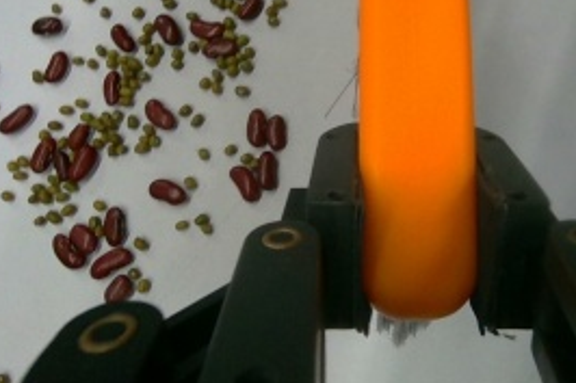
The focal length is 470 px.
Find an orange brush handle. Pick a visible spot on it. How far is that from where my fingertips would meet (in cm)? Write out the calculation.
Where the fingertips would meet: pixel (399, 167), depth ≈ 11.4 cm
Orange brush handle: pixel (414, 33), depth ≈ 7.9 cm
Forward = object depth − fingertip depth = 7.9 − 11.4 = -3.5 cm
Right of the fingertips ≈ 0.0 cm
Down from the fingertips ≈ -2.5 cm
Straight-line distance = √(forward² + right² + down²) = √((-3.5)² + 0.0² + (-2.5)²) = 4.3 cm
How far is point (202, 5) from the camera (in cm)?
20.6
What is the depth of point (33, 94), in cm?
20.8
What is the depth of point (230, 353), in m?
0.049
